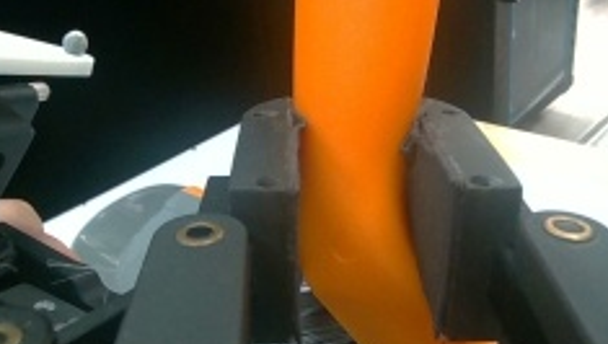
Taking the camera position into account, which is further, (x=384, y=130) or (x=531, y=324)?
(x=384, y=130)

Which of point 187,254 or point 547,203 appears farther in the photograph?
point 547,203

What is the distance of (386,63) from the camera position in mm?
89

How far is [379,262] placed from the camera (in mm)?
94

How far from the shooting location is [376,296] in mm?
96

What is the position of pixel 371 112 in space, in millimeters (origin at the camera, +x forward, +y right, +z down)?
(92, 11, -10)

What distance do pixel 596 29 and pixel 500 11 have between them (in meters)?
1.574

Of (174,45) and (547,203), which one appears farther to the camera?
(174,45)

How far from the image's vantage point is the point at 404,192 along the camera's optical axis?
0.319ft

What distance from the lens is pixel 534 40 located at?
171.2cm

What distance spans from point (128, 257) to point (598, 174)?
1.265 feet

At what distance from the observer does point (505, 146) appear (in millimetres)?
530

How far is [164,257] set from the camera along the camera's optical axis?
6.6 centimetres

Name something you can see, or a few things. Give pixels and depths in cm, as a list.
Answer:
- orange handle [363, 86]: 9.1 cm

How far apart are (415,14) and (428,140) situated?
0.020 metres

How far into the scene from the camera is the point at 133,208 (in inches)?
18.32

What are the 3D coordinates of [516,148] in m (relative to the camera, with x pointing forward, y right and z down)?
(0.522, 0.198, -0.022)

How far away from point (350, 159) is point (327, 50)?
18 mm
